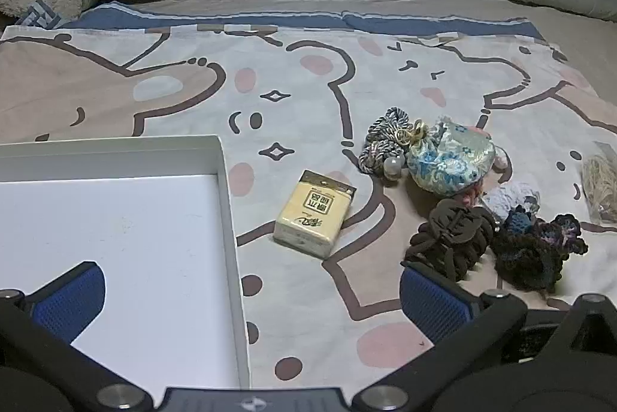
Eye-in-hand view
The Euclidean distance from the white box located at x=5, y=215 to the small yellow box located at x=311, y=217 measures 0.304 m.
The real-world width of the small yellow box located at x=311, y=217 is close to 0.053 m.
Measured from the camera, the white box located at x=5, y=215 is 0.407 m away.
